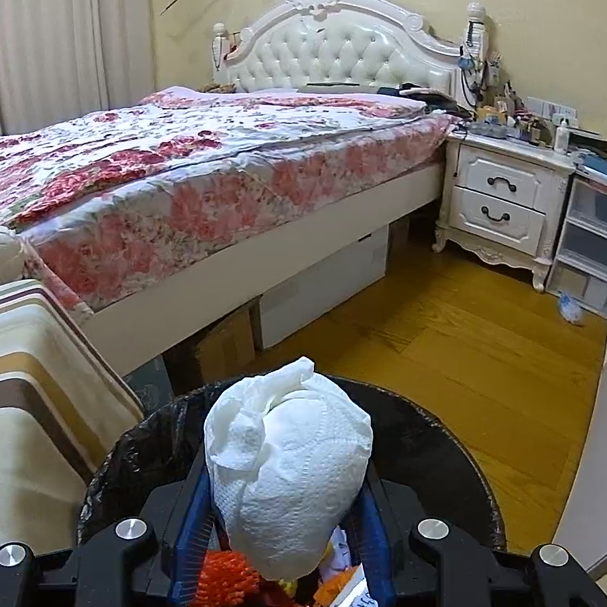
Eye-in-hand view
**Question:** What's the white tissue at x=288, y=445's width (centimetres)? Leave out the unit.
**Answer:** 4.3

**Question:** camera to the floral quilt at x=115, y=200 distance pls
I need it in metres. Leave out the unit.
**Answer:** 0.640

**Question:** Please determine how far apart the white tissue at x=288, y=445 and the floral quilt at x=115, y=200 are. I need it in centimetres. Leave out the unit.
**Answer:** 68.5

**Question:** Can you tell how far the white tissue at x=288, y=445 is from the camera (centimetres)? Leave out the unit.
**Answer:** 9.3

